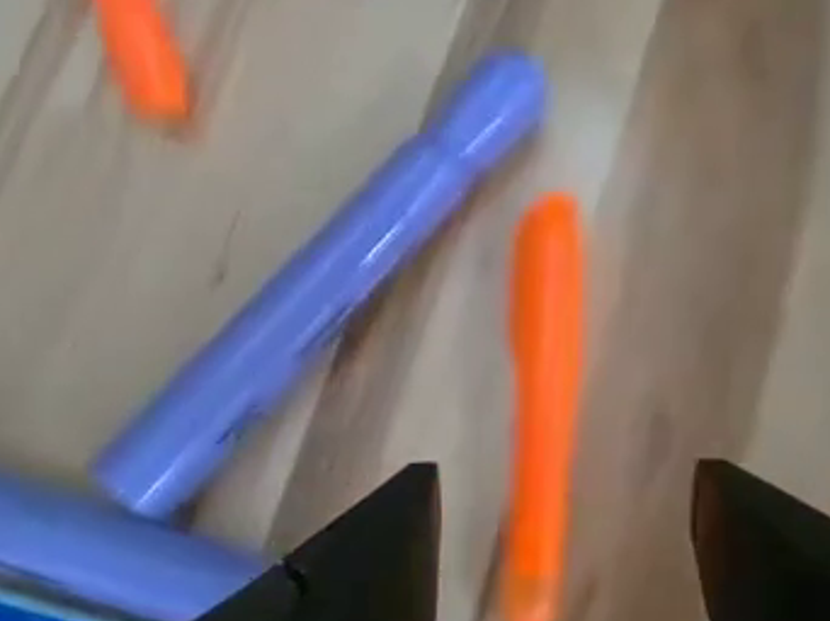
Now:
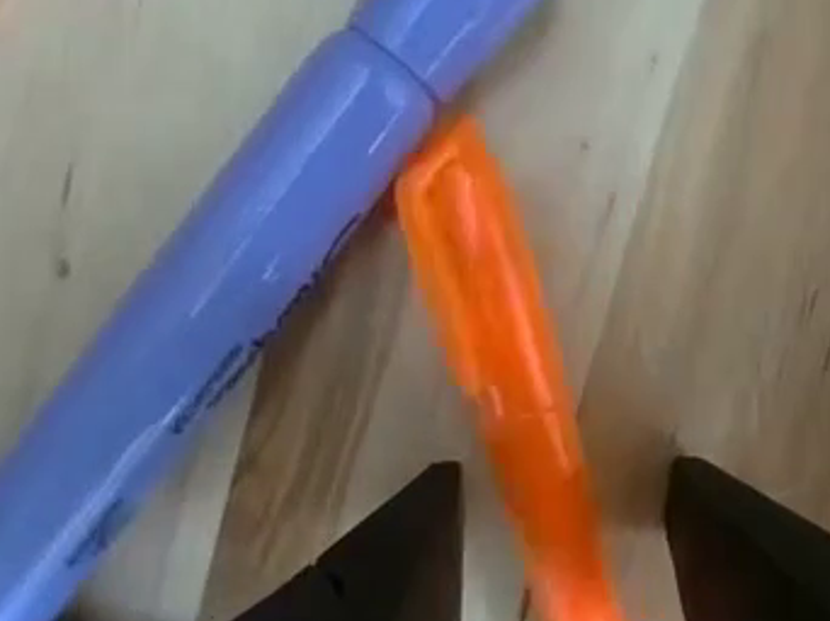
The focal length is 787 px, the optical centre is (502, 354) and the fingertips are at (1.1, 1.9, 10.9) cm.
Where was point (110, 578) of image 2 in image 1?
[230, 473]
